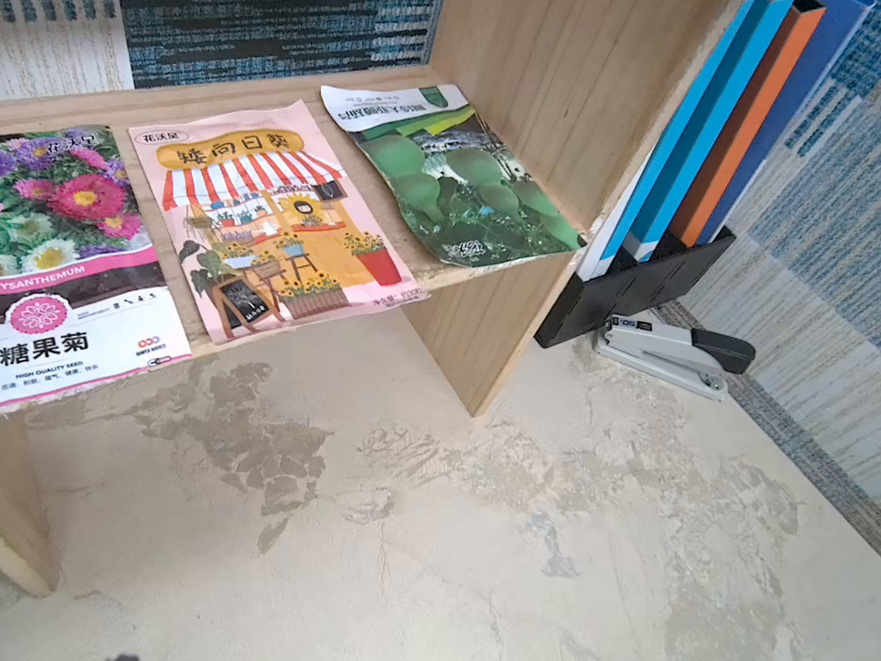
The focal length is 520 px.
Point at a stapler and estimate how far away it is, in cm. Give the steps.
Pixel: (692, 357)
Endpoints: (605, 325), (738, 373)
Apparent size = √((738 - 605)² + (373 - 325)²) = 141 px
True size ≈ 14.5 cm
Depth = focal length × true size / apparent size = 520 × 14.5 / 141 = 53.5 cm
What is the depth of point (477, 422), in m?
0.506
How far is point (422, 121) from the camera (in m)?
0.362
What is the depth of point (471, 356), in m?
0.486
